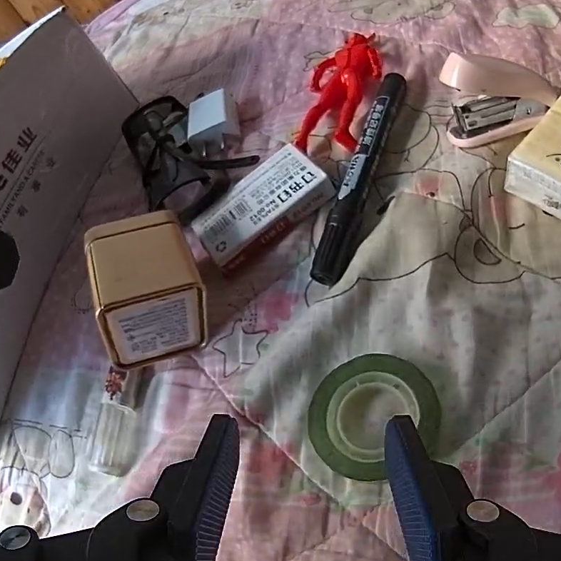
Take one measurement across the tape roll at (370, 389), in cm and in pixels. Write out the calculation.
True size ≈ 5.1 cm
Edge pixels: (316, 453), (427, 378)
Size in the image = √((427 - 316)² + (453 - 378)²) = 134 px
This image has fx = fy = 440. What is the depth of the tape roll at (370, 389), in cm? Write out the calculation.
Depth = focal length · true size / size in the image = 440 · 5.1 / 134 = 16.7 cm
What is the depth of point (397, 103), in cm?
21.8
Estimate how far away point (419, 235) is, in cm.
17.8
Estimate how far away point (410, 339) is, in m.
0.169
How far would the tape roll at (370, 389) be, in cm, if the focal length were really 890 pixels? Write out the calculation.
Depth = focal length · true size / size in the image = 890 · 5.1 / 134 = 33.9 cm
